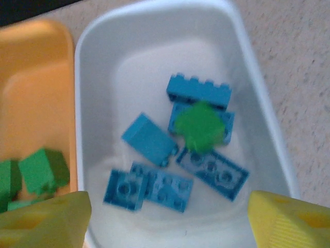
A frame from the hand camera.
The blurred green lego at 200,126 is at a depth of 7.3 inches.
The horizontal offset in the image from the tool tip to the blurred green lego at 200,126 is 1.2 inches right.
